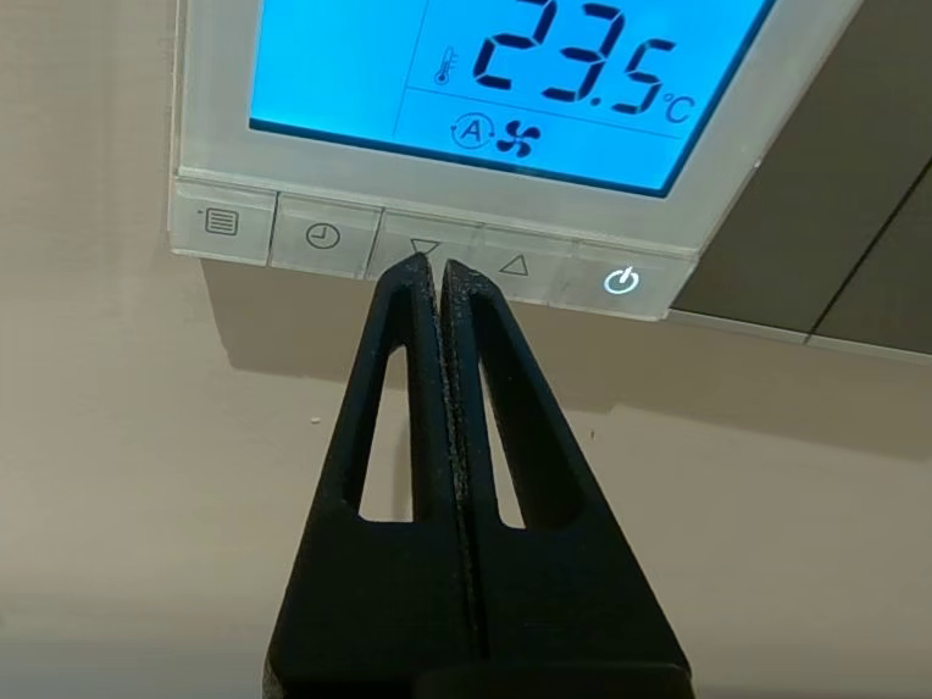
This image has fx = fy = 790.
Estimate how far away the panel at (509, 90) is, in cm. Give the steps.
Physical size ~ 8.7 cm
Endpoints: (179, 90), (804, 90)
Size in the image = 804 - 179 = 625 px
Depth = focal length * physical size / size in the image = 790 * 8.7 / 625 = 11.0 cm
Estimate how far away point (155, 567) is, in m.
0.227
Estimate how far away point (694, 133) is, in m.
0.115
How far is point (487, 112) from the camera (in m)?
0.112
